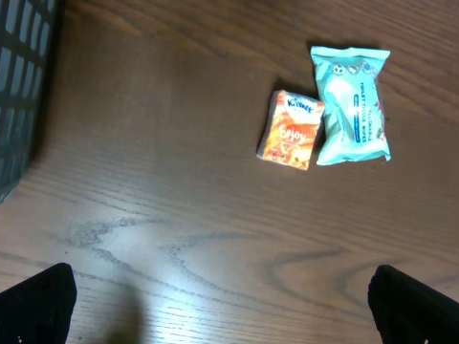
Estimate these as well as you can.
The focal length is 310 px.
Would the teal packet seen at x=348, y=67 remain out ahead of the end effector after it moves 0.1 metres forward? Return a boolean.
True
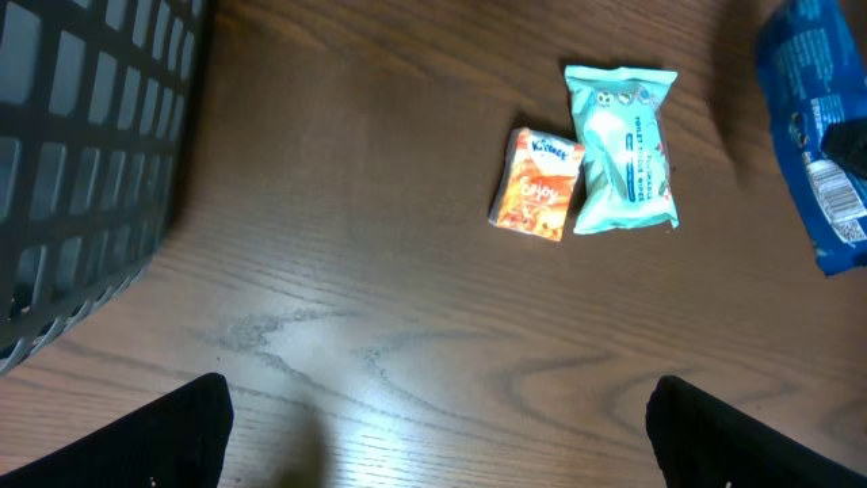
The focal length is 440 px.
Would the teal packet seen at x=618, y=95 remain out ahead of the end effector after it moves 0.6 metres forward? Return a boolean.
False
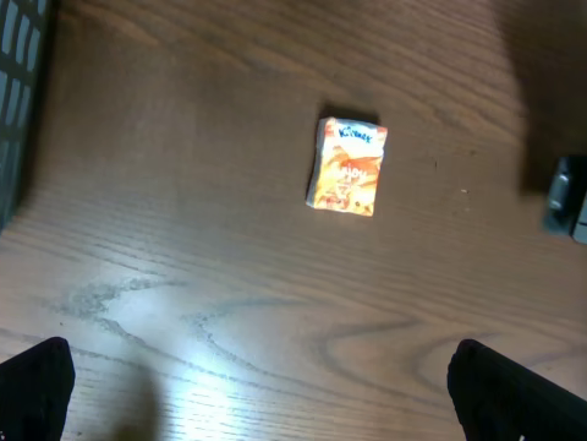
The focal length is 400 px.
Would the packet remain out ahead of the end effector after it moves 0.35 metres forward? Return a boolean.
False
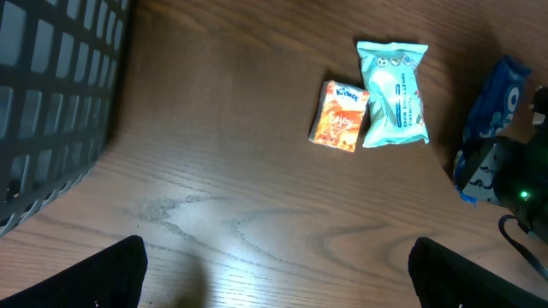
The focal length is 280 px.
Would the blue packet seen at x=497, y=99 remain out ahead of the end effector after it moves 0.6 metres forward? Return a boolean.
False
